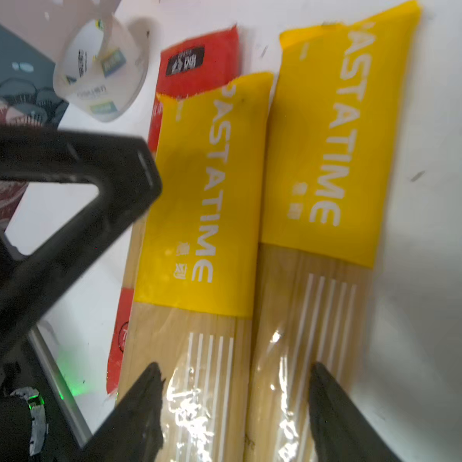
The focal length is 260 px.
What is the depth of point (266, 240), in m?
0.16
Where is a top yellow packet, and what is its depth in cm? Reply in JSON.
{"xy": [341, 77], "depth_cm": 15.7}
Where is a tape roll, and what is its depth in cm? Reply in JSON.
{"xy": [102, 63], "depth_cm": 26.7}
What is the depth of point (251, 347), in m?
0.15
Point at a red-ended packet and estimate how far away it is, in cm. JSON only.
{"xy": [200, 64], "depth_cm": 21.9}
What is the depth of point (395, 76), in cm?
14.9
